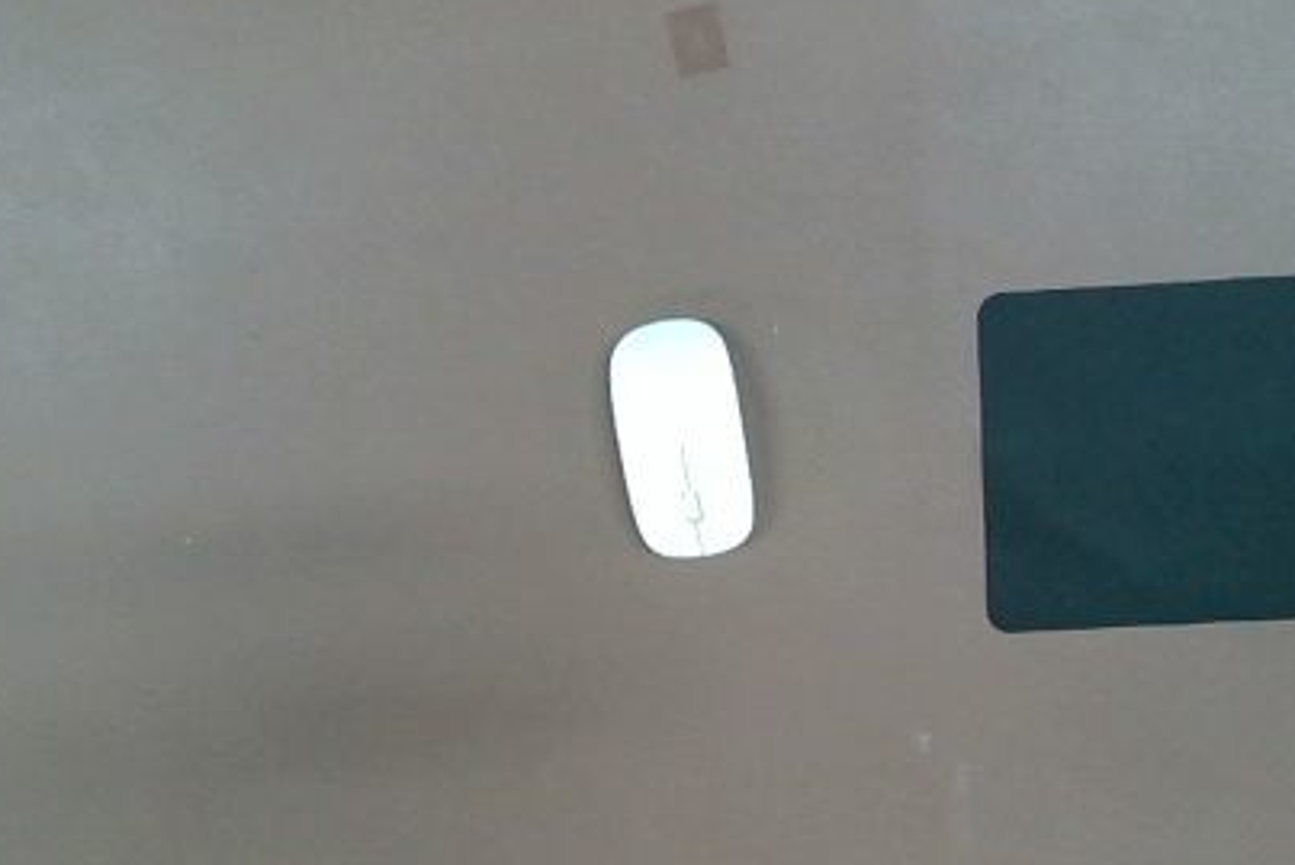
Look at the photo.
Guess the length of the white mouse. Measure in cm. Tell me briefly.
11.4 cm.
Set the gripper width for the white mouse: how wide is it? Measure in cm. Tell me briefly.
Around 5.8 cm across.
